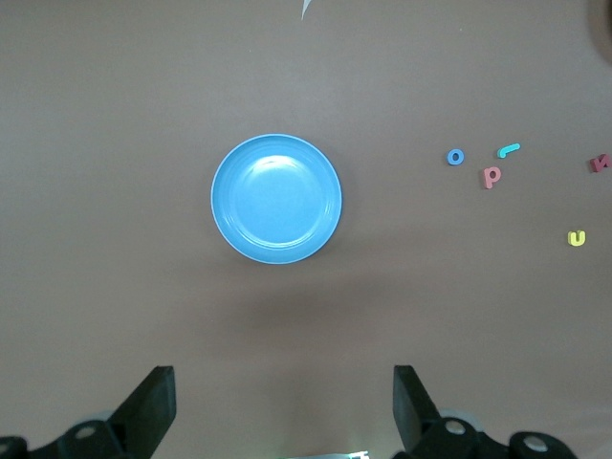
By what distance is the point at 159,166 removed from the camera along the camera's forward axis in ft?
1.868

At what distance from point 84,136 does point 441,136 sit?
54.5cm

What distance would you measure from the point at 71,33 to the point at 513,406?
938 millimetres

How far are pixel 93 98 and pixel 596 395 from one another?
0.973 metres

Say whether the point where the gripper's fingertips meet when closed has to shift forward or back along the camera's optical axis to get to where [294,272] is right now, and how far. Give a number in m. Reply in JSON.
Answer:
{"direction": "forward", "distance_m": 0.440}

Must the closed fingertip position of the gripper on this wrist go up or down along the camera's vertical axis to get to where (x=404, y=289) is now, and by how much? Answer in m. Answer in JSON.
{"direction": "down", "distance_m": 0.030}

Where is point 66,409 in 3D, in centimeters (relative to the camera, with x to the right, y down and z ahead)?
(-42.4, 30.8, 64.2)

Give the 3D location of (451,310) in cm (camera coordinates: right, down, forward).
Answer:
(24.0, 12.9, 62.1)

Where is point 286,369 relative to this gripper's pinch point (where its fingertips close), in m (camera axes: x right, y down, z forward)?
(-0.028, 0.171, 0.471)

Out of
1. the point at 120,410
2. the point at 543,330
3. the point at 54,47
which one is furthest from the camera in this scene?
the point at 543,330

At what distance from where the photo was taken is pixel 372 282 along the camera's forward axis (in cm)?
60.9

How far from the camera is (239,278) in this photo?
60.5 centimetres

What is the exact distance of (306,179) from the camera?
1.875 ft

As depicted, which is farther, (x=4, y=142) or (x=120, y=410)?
(x=4, y=142)

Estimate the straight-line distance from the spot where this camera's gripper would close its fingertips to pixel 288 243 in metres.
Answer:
0.426

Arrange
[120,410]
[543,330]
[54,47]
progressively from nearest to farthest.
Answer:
[120,410] → [54,47] → [543,330]

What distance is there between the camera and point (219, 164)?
1.816ft

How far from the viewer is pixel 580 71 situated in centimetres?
55.4

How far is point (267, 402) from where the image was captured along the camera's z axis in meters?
0.646

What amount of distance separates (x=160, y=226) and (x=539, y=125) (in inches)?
24.16

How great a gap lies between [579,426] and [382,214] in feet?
1.761

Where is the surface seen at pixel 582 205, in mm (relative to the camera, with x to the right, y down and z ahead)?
(443, -46, 593)

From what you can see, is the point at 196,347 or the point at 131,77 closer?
the point at 131,77

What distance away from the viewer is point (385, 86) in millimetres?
554

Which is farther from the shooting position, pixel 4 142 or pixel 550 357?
pixel 550 357

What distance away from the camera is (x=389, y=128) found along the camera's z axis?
565 mm

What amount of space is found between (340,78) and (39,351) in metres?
0.666
